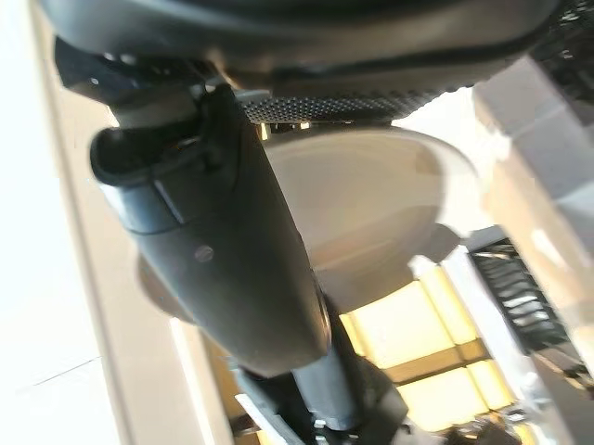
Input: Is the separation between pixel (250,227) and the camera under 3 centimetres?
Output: no
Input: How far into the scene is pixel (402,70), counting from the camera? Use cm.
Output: From the viewpoint of this photo, pixel (402,70) is 4.9 centimetres away.
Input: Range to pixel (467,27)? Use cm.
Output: Pixel (467,27) lies at roughly 4.1 centimetres from the camera.
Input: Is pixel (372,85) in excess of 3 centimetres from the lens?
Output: yes
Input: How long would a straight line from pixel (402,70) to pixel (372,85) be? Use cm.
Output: As the crow flies, pixel (402,70) to pixel (372,85) is 0.6 centimetres.
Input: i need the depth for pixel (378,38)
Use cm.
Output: Seen from the camera, pixel (378,38) lies at a depth of 4.2 centimetres.
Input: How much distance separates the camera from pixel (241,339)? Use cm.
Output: The distance from the camera to pixel (241,339) comes out to 8.2 centimetres.
